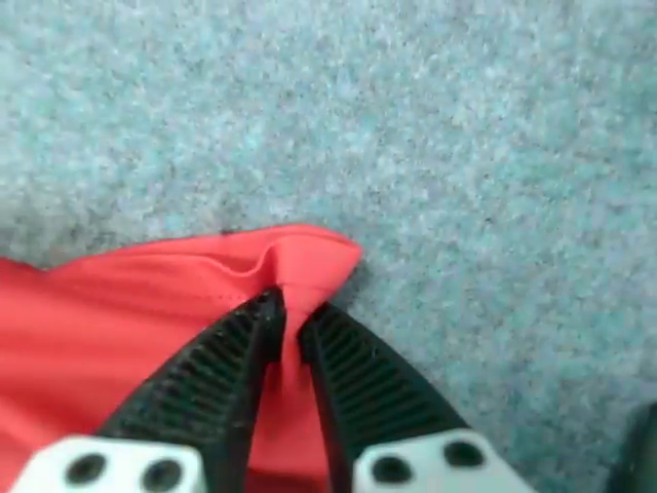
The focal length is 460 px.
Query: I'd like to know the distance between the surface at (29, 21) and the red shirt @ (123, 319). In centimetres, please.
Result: Looks like 7.7 cm.
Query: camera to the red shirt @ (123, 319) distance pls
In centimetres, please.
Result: It's 11.7 cm away.
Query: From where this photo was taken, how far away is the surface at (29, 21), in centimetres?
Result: Somewhere near 11.4 cm.
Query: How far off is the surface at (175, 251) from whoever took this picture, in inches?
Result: Around 4.7 in.
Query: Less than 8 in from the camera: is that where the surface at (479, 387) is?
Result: Yep
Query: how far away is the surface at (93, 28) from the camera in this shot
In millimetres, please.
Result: Its depth is about 114 mm.
